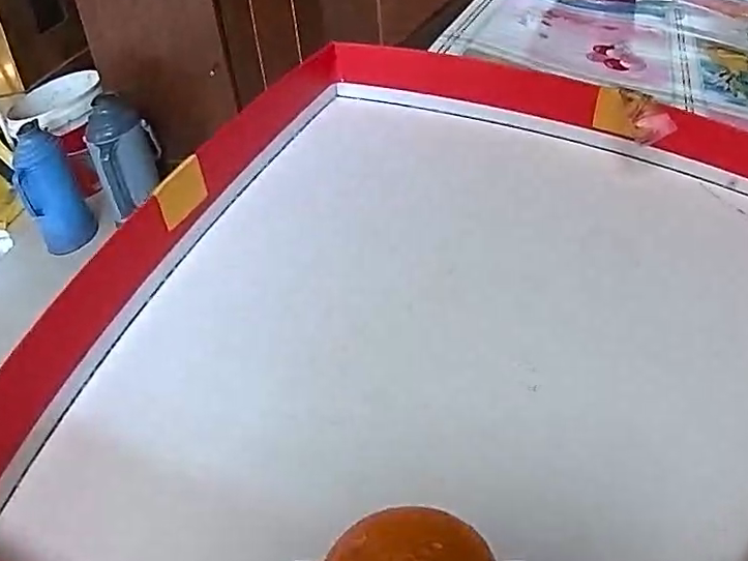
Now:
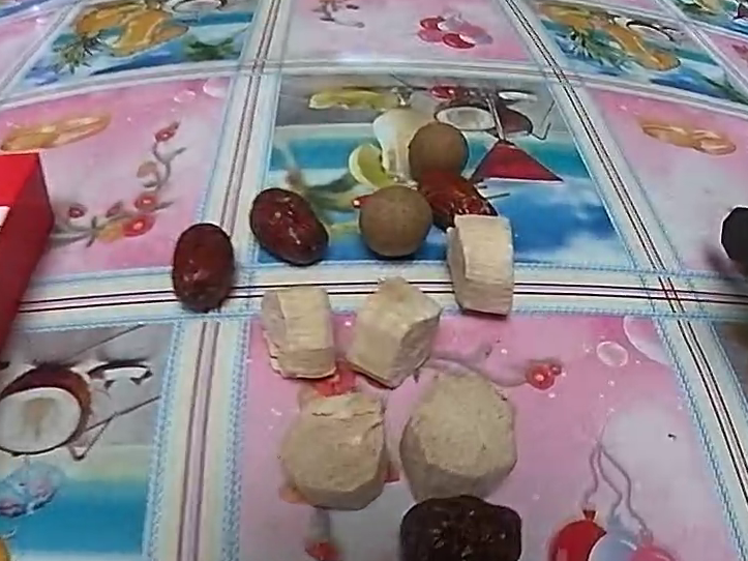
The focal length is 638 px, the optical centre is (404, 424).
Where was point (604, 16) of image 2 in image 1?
out of view
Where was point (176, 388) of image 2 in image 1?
out of view
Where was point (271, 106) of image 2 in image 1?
out of view
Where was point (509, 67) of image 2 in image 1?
out of view
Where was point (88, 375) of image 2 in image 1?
out of view
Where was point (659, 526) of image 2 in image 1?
out of view
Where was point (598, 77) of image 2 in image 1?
out of view
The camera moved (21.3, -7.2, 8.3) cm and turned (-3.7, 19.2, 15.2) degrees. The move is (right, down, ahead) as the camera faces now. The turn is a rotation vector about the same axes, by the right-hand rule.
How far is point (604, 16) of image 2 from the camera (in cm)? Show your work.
Match in image 1: out of view, so can't triangulate
Depth by eye ≈ 34.7 cm
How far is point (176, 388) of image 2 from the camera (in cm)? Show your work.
Match in image 1: out of view, so can't triangulate
Depth by eye ≈ 16.0 cm
